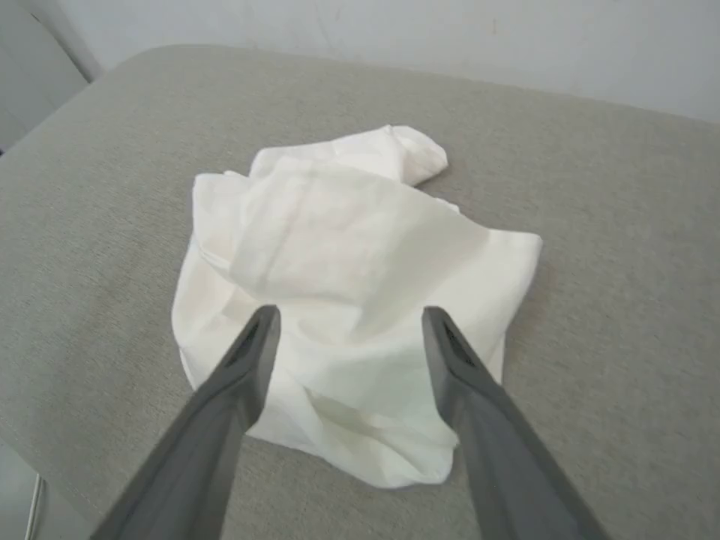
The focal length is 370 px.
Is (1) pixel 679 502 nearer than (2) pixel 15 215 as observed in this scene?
Yes

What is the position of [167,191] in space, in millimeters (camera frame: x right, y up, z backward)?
(-172, 70, -325)

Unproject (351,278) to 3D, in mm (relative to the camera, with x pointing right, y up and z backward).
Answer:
(-4, -4, -155)

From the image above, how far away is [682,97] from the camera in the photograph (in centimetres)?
42.3

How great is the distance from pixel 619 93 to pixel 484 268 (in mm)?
430

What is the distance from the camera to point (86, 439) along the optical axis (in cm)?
23.4

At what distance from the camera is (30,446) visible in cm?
24.1

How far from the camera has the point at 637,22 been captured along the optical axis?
38.8 cm

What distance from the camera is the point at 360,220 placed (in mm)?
156

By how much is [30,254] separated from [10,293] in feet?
0.126

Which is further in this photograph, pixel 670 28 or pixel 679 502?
pixel 670 28

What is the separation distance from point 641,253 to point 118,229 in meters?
0.398

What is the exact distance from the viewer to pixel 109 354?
255 millimetres

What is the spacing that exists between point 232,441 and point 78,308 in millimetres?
284

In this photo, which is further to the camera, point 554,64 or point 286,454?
point 554,64

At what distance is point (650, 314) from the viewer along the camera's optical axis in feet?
0.709

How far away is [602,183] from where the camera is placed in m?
0.278
